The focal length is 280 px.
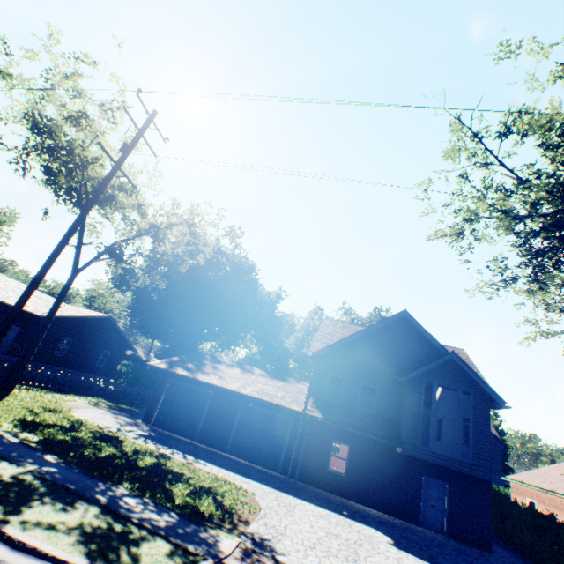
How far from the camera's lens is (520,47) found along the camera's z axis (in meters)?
10.1

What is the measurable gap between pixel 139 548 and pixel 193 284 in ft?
133

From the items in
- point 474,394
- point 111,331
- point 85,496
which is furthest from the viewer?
point 111,331

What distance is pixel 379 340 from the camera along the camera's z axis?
1853 centimetres

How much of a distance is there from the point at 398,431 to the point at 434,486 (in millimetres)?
3073

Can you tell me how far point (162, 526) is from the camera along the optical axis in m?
6.61

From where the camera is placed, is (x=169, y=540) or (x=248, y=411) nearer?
(x=169, y=540)

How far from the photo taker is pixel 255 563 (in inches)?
252

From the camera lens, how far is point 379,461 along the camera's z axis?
51.3ft

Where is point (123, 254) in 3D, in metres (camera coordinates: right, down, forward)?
(-11.00, -1.93, 19.61)

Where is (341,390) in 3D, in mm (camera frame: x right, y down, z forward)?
(3688, 6748, 17484)

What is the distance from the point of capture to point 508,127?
12844mm

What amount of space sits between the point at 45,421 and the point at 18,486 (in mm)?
7096

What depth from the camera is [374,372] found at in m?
17.7

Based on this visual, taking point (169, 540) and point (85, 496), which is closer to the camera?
point (169, 540)

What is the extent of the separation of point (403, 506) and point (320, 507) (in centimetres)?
552

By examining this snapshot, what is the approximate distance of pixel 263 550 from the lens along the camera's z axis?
7.18 m

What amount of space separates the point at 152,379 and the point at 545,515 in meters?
41.2

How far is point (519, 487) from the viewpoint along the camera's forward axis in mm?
20953

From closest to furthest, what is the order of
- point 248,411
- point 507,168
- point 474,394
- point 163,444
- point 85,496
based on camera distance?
1. point 85,496
2. point 507,168
3. point 163,444
4. point 474,394
5. point 248,411

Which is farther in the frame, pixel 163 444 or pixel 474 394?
pixel 474 394

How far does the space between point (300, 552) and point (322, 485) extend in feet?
29.4

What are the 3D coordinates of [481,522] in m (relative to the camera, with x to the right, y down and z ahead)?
(9.85, 11.86, 13.92)
